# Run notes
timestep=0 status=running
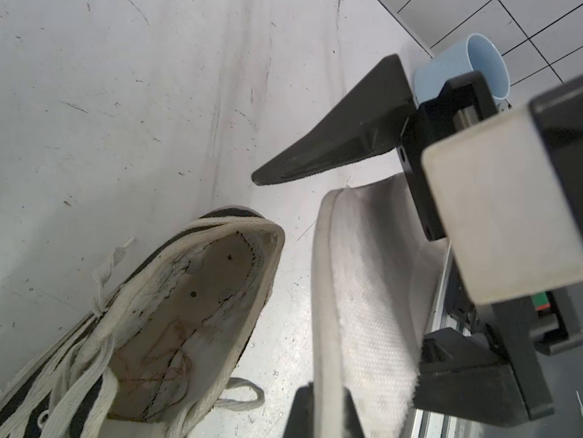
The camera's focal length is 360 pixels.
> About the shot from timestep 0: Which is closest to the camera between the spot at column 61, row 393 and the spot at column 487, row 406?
The spot at column 487, row 406
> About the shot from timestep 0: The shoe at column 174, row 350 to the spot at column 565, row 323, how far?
8.8 in
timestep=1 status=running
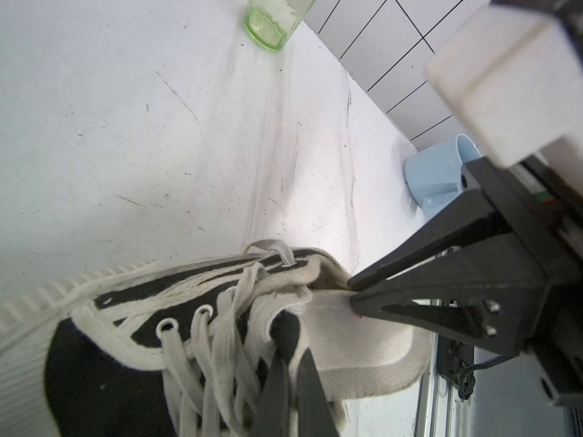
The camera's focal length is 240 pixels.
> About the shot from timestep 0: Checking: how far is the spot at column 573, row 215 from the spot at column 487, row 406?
3.8 in
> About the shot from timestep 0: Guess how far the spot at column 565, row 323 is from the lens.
4.9 in
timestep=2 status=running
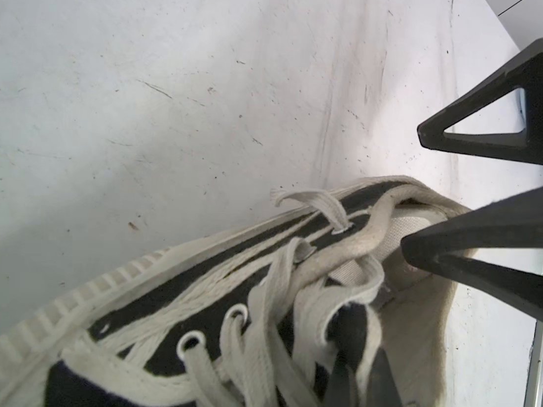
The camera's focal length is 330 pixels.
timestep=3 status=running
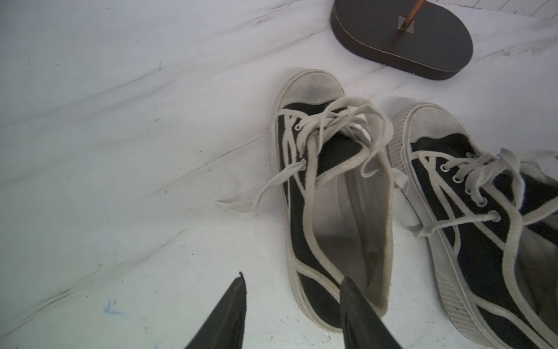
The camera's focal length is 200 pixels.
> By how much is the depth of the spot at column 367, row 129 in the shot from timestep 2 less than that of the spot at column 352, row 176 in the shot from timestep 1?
4.0 in
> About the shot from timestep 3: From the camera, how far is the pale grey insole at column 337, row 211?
7.5 in
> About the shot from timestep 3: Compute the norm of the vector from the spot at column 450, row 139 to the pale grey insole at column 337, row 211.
6.4 in
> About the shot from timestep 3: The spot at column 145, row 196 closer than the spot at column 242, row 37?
Yes
